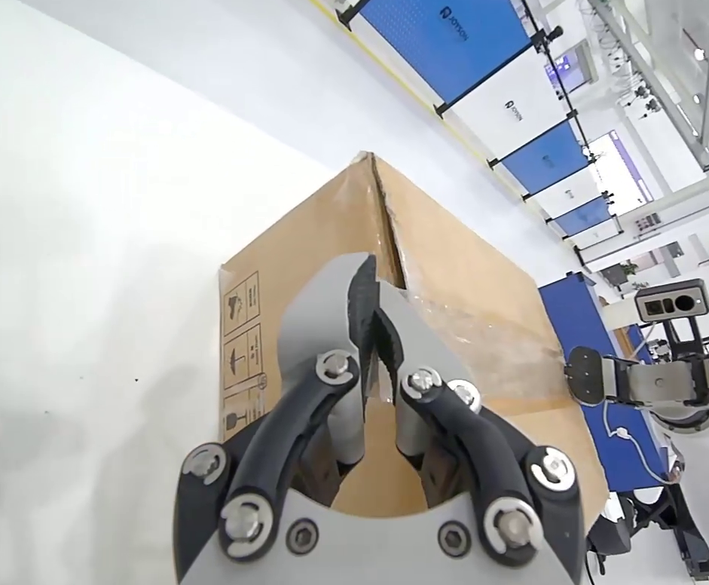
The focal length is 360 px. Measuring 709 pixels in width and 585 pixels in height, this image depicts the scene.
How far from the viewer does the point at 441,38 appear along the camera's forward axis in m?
2.990

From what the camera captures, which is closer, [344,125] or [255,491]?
[255,491]

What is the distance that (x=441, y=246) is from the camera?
0.780ft

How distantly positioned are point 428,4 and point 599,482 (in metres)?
3.441

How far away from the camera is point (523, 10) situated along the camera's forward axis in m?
2.836

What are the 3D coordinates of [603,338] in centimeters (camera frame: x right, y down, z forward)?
(69.9, 13.0, 96.3)

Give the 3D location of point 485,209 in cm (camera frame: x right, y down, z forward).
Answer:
(135.5, -86.0, 364.6)

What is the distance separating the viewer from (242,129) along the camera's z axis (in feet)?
1.237

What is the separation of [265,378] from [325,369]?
135 mm

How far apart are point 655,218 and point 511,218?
106.13 inches

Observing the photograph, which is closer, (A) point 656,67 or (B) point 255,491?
(B) point 255,491

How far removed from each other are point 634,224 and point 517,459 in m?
6.929

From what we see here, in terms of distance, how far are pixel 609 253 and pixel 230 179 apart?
6.668 meters

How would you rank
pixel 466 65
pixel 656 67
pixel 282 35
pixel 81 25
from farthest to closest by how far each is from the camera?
pixel 656 67 > pixel 466 65 > pixel 282 35 > pixel 81 25

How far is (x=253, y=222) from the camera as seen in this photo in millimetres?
340

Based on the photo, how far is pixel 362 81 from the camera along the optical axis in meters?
2.503

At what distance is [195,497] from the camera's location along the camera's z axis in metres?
0.069

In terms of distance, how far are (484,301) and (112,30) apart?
1.485 meters

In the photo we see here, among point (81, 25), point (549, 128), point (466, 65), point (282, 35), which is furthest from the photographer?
point (549, 128)

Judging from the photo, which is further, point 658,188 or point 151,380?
point 658,188

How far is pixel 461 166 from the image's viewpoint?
3.599 meters

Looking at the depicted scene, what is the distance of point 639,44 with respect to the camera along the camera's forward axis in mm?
4785

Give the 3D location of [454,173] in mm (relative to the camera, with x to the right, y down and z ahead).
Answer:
(940, -1120, 3316)
